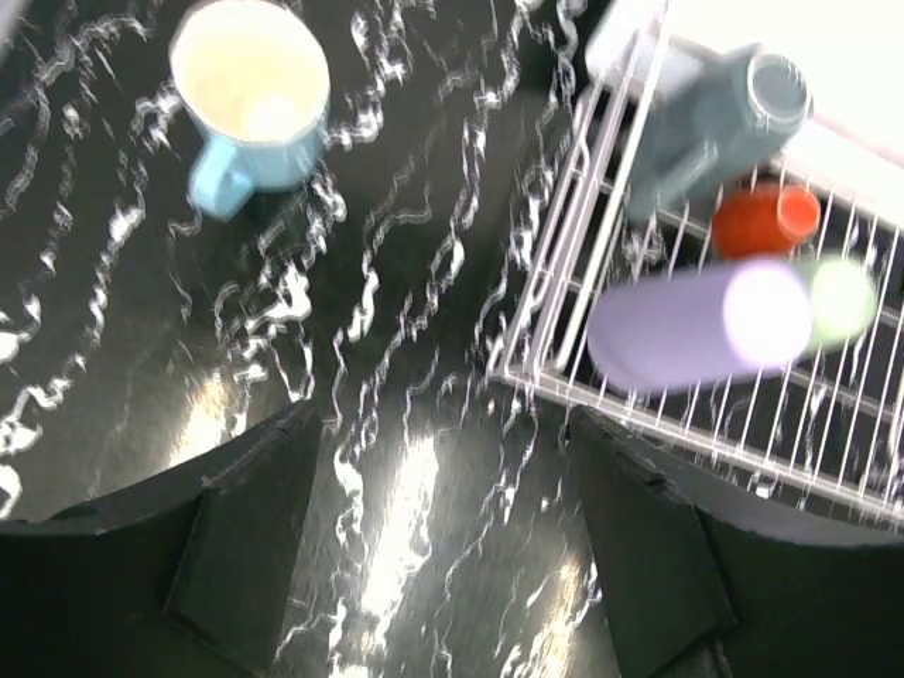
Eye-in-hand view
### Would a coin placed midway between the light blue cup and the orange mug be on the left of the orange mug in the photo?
yes

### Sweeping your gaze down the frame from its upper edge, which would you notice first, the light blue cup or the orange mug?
the light blue cup

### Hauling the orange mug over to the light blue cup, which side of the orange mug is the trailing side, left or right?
right

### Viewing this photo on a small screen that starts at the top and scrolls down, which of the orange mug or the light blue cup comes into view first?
the light blue cup

